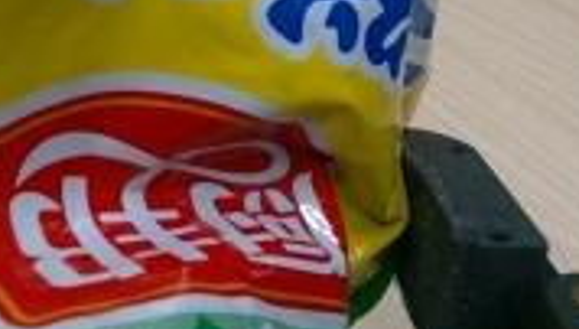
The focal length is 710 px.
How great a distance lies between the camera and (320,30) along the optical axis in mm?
77

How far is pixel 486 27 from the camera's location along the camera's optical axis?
1.206 feet

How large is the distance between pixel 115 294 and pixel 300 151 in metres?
0.033

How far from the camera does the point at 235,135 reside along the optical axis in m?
0.088

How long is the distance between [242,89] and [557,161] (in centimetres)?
25.1

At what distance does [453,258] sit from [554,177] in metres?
0.235

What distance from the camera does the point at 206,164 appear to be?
8.7 centimetres

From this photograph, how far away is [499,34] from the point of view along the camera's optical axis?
1.200 feet

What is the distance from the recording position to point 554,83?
34.7 cm

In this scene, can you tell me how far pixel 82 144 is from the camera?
0.079 metres

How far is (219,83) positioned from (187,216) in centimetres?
1.6

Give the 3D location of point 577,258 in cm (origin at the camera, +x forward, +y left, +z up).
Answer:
(26.9, -10.8, -3.5)

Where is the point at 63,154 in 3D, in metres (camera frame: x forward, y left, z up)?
(0.078, 0.025, 0.001)

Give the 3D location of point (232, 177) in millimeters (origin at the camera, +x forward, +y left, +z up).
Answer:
(90, 7, -2)

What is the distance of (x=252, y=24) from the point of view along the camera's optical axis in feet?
0.262

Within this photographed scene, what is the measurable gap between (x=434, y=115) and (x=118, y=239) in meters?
0.247

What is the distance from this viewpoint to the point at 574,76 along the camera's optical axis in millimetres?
353

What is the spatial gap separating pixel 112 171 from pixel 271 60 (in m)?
0.023
